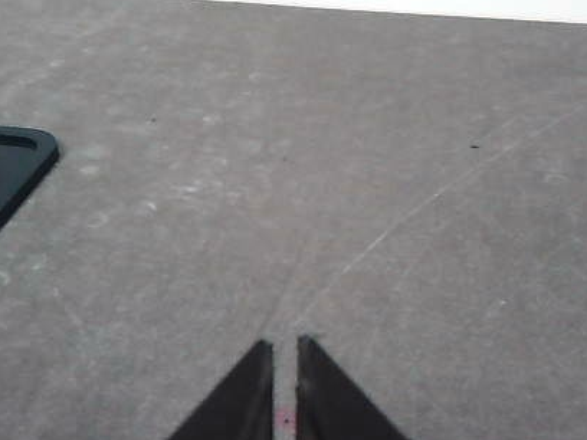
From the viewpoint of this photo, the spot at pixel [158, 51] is 22.6 inches away.
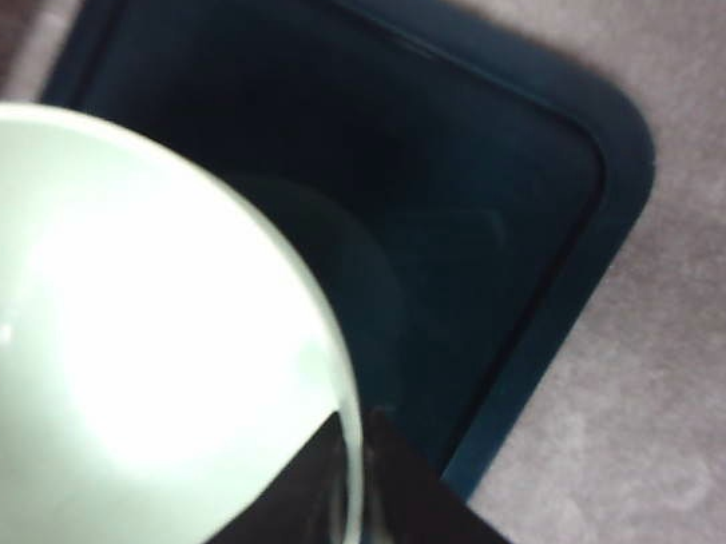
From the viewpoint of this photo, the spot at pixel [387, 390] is 6.5 inches away.
